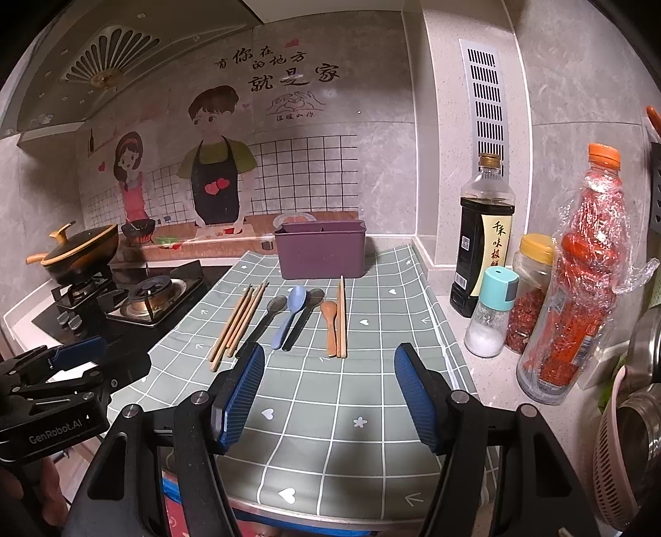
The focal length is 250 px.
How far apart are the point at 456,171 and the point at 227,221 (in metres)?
0.595

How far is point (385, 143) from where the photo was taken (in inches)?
21.07

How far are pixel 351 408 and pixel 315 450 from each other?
0.065 m

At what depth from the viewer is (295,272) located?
547 millimetres

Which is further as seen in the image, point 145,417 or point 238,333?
point 238,333

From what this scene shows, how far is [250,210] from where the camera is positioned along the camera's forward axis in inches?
25.78

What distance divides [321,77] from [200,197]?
1.554 ft

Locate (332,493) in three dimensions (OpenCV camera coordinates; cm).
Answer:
(0.3, 17.9, 15.8)

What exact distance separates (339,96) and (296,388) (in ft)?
2.008

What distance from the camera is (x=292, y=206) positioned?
637 mm

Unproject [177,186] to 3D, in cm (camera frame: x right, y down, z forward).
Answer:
(-47.0, -29.1, 64.6)

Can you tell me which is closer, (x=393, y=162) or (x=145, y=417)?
(x=145, y=417)

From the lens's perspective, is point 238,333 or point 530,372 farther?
point 238,333

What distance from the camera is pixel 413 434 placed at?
0.206 meters

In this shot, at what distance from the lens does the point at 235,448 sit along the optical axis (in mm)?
200

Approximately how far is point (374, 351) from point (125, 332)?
0.460 meters

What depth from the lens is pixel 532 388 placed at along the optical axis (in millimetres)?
213

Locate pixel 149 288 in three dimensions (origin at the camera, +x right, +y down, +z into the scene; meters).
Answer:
(-0.403, 0.018, 0.469)

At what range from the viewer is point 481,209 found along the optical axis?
306mm

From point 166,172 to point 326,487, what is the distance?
86.0cm

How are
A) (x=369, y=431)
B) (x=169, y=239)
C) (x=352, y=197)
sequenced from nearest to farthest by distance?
(x=369, y=431) < (x=352, y=197) < (x=169, y=239)

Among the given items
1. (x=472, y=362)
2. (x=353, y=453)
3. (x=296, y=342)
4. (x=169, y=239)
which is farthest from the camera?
(x=169, y=239)

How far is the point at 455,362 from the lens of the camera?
28.5 cm
